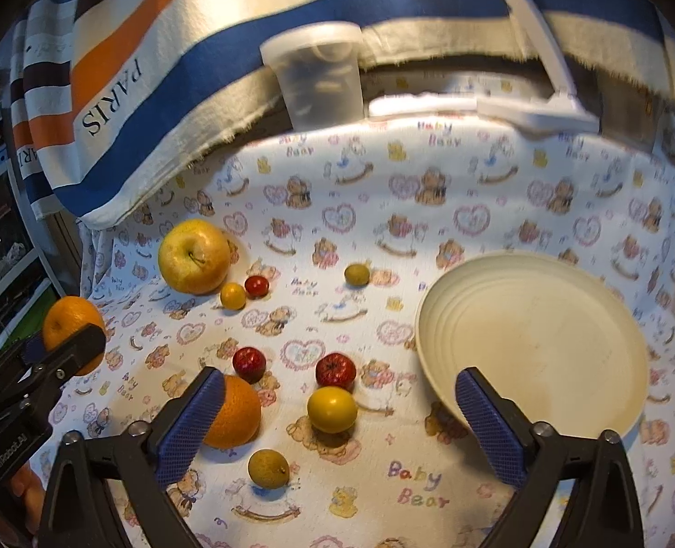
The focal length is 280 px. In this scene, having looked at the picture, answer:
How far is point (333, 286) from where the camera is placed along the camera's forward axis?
284 mm

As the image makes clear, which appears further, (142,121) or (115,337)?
(115,337)

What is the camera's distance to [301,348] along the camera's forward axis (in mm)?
220

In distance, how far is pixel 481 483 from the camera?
0.11 metres

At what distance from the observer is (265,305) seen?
0.28m

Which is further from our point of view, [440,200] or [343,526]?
[440,200]

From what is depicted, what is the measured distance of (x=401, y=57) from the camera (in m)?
0.22

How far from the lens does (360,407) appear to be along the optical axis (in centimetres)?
16.8

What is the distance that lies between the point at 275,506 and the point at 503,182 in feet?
0.99

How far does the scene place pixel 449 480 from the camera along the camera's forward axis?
115mm

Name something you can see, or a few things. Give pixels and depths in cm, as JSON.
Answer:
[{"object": "yellow fruit", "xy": [332, 410], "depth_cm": 14.5}, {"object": "translucent tub", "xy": [316, 76], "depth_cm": 21.8}, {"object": "cream plate", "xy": [533, 346], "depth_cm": 16.8}, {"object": "yellow apple", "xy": [195, 256], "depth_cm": 28.0}]

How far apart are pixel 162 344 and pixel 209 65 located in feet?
0.95

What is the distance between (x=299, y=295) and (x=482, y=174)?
21.1 centimetres

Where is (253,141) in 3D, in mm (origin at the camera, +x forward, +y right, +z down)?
(274, -92, -146)

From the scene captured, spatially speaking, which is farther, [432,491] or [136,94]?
[136,94]

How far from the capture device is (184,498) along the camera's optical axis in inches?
4.65

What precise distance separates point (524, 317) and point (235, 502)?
9.81 inches

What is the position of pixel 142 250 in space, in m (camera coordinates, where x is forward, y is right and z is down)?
(0.391, -0.330, -0.044)
